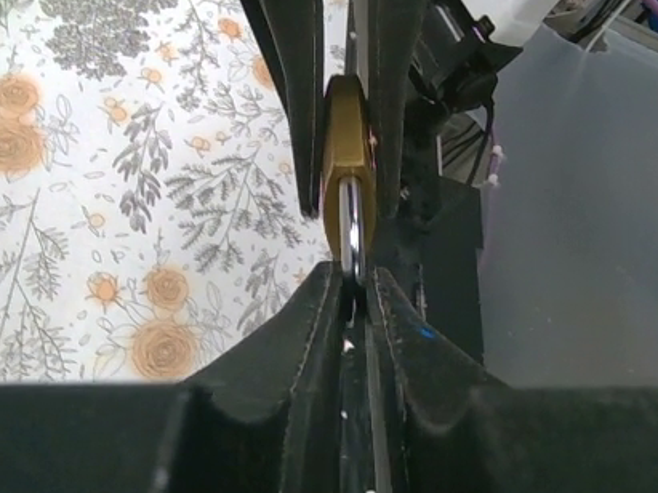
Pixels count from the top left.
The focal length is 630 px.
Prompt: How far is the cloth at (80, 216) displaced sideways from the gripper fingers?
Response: 18.1 cm left or so.

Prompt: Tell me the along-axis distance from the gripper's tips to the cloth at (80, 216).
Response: 17.0 cm from the fingertips.

